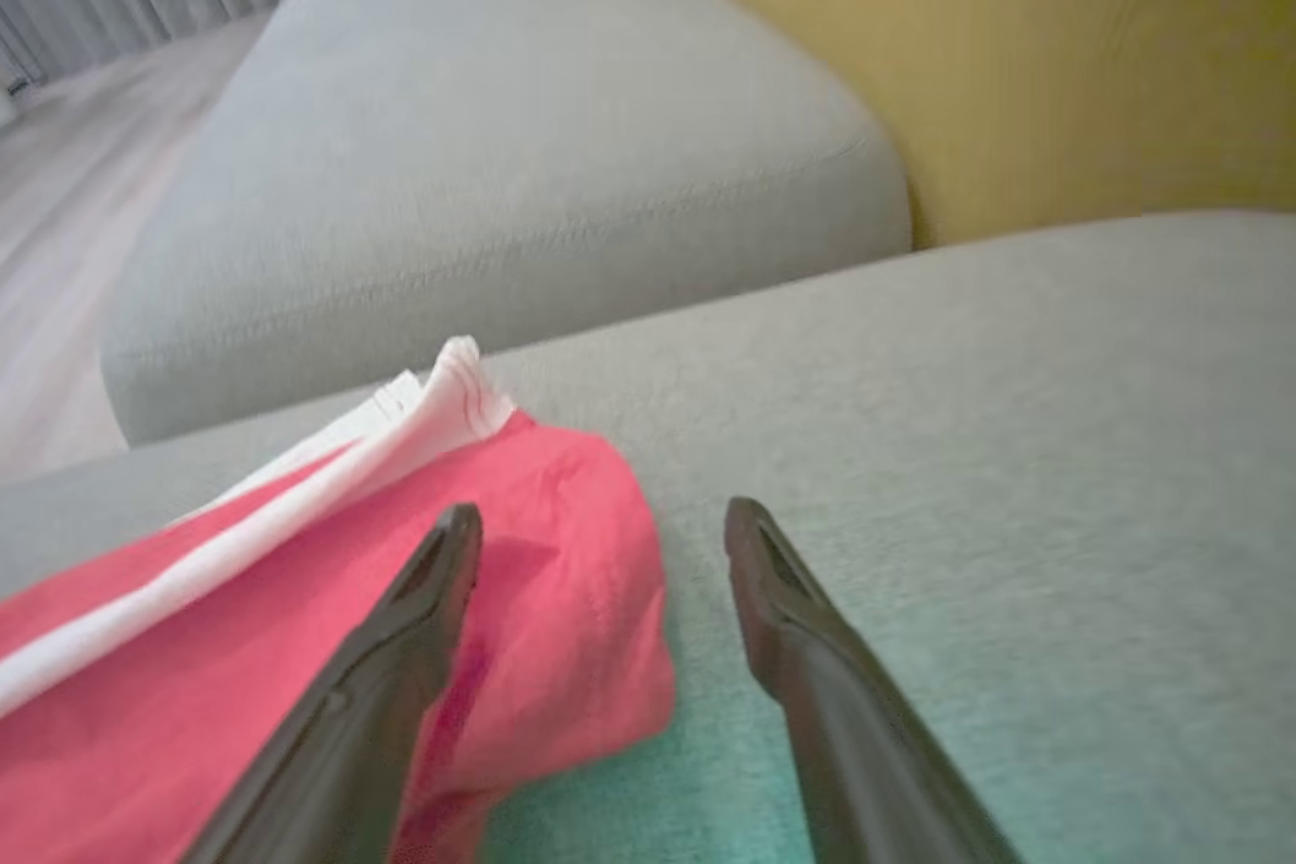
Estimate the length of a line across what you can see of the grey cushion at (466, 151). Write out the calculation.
True size ≈ 48.3 cm
Edges: (144, 232), (817, 64)
Apparent size = √((817 − 144)² + (232 − 64)²) = 694 px
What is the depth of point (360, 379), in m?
0.382
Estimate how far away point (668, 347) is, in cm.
21.5
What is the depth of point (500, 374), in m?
0.222
